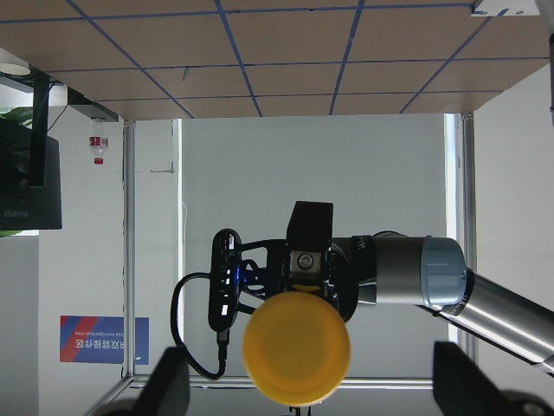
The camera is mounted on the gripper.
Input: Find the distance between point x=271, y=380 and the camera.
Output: About 155 mm from the camera.
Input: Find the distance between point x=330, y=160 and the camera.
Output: About 2484 mm from the camera.
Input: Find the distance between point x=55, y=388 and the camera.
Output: About 2634 mm from the camera.
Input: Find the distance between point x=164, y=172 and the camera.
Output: About 2591 mm from the camera.
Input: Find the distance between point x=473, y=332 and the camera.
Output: About 551 mm from the camera.
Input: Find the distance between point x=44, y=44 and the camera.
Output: About 812 mm from the camera.
